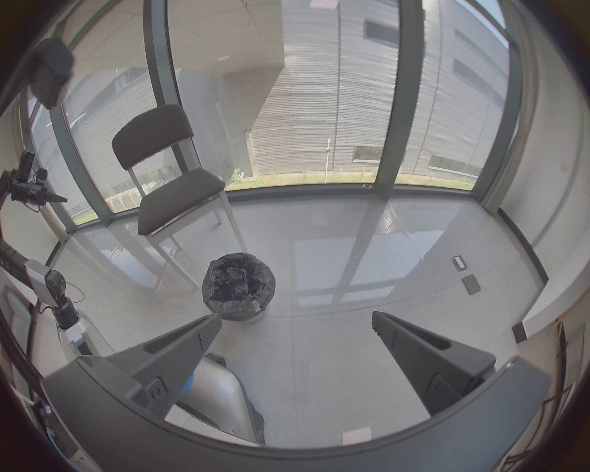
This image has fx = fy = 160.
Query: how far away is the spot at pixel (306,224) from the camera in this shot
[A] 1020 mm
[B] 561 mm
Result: A
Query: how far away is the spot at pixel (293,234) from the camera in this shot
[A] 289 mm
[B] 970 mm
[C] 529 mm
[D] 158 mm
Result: B
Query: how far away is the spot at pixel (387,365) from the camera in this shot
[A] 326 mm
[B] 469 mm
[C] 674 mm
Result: B
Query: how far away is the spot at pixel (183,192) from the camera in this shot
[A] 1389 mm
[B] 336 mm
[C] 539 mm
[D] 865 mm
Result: C
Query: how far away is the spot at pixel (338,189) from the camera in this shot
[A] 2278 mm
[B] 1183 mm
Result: B
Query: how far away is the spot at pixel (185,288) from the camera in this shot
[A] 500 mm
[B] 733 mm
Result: B
